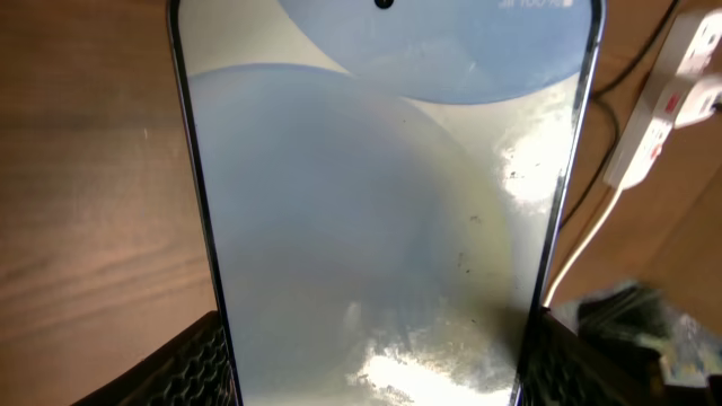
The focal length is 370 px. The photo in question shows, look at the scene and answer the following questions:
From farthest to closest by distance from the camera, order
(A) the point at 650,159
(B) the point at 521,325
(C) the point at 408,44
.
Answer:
(A) the point at 650,159 > (B) the point at 521,325 > (C) the point at 408,44

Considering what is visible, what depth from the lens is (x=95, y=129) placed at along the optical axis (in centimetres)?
19.5

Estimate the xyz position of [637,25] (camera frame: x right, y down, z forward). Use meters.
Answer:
(0.266, -0.172, 0.349)

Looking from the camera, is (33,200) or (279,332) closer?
(279,332)

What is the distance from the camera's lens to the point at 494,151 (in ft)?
0.24

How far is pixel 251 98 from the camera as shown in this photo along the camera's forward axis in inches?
2.80

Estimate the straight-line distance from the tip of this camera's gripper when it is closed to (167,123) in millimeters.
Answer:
179

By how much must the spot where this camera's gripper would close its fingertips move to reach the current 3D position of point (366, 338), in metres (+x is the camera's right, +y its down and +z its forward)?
(0.002, 0.000, -0.005)

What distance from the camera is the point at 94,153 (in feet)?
0.66

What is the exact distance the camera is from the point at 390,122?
7.2 centimetres

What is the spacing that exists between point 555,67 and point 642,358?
35.0 cm

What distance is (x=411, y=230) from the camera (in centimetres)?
8.0

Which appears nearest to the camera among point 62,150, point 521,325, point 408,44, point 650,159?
point 408,44

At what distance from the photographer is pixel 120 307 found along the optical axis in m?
0.26

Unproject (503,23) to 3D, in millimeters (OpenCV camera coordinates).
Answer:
(25, -32, 65)

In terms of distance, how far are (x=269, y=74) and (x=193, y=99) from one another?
1.6cm

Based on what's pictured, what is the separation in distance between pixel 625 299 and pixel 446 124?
0.984 ft

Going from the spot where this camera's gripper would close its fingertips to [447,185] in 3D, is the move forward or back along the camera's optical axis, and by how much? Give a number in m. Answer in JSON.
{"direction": "back", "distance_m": 0.019}

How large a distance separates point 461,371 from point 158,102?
20.2 cm

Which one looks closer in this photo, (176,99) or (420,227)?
(420,227)

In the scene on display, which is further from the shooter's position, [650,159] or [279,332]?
[650,159]

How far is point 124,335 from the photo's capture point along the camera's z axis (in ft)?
0.90

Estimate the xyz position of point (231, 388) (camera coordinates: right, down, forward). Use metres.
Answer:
(-0.034, 0.048, 0.095)

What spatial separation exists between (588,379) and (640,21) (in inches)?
16.28

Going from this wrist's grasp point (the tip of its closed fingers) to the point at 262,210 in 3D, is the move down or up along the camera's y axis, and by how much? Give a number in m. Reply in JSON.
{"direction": "up", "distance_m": 0.032}

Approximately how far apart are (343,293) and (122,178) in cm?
19.2

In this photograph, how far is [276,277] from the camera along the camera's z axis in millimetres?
85
